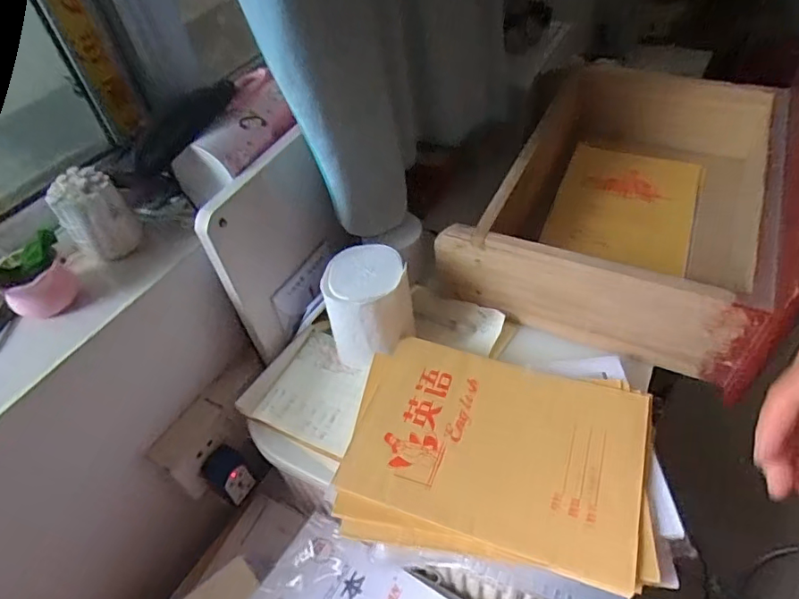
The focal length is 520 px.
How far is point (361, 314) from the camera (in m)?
0.535
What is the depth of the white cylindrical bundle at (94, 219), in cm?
50.8
